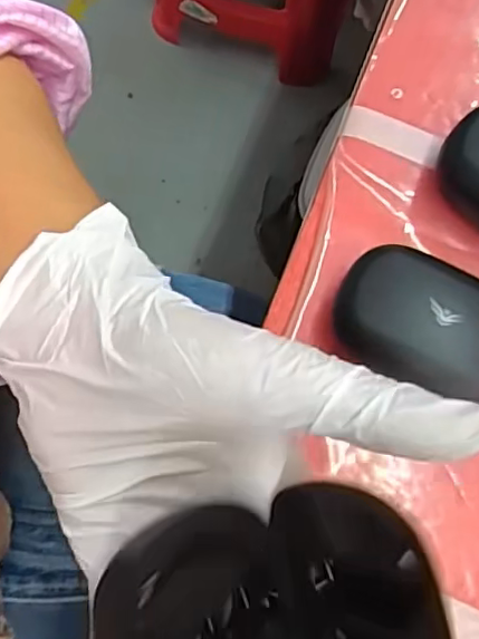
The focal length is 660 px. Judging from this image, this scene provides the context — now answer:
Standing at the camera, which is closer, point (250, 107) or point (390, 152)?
point (390, 152)

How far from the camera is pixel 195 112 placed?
1378mm

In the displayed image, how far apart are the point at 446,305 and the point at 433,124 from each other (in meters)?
0.12

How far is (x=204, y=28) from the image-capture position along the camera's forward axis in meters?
1.27

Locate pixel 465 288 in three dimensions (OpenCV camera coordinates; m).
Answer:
(0.096, -0.013, 0.275)

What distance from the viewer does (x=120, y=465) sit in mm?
194

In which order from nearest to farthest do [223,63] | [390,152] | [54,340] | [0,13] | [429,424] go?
[429,424]
[54,340]
[0,13]
[390,152]
[223,63]

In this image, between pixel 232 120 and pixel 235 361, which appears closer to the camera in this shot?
pixel 235 361

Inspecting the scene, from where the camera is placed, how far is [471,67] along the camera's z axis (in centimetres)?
35.4

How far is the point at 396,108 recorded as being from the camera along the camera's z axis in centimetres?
34.4

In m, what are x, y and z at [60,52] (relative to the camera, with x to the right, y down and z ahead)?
(-0.078, -0.117, 0.290)

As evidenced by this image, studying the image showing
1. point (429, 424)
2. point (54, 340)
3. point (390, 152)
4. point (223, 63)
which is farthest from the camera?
point (223, 63)

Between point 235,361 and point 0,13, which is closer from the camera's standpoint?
point 235,361

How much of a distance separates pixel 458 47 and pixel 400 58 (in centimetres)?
3.7

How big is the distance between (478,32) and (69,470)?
321 mm

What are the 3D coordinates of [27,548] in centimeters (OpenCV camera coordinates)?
(-9.8, 10.6, 30.9)

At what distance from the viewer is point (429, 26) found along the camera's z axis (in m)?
0.36

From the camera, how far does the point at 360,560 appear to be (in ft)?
0.59

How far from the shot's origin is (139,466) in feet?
0.64

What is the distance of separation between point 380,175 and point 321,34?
3.047ft

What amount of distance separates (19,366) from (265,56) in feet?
3.81

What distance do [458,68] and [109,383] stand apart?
27.8cm

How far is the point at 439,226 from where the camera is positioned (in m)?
0.32
